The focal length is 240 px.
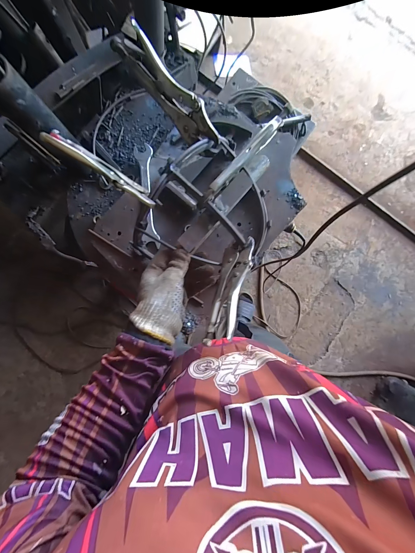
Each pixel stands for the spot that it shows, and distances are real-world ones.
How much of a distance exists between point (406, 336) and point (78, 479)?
1.654 meters

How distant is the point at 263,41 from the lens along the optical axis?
1500mm

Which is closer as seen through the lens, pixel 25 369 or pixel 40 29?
pixel 40 29

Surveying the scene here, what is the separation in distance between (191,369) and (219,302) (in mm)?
98

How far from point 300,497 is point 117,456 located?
21.8 centimetres

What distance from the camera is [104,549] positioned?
15.3cm

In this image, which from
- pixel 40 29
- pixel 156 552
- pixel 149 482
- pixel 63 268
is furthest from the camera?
pixel 63 268

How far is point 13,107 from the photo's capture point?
12.26 inches

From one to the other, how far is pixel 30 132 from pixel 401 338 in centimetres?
175.8

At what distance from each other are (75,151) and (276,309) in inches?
46.42

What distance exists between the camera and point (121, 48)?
1.256 feet

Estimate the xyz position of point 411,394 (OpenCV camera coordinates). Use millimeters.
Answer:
(1033, 598, 1209)

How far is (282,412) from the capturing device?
230mm

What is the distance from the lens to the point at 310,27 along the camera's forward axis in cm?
161.6

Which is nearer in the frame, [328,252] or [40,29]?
[40,29]

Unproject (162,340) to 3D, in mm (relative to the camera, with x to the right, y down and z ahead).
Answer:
(-60, 87, 322)

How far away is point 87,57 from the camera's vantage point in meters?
0.457

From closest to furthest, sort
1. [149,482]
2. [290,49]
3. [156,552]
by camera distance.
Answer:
1. [156,552]
2. [149,482]
3. [290,49]

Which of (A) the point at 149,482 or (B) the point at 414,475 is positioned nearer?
(B) the point at 414,475

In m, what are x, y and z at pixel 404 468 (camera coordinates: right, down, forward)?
(0.136, 0.132, 0.165)

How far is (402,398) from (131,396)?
4.953ft

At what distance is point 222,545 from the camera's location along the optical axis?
0.498 feet

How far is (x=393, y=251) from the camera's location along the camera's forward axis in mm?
1348
